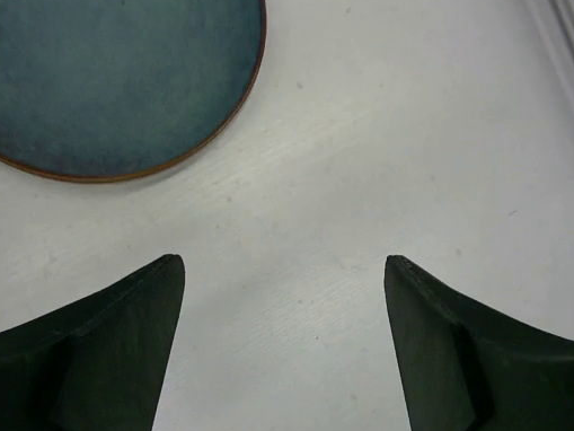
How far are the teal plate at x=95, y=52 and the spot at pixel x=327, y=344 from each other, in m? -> ~0.258 m
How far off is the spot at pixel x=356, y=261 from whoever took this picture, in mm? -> ~338 mm
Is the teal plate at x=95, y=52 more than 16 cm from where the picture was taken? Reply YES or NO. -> YES
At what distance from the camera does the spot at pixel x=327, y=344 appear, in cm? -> ~33.3 cm
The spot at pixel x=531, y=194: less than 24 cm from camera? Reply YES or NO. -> NO
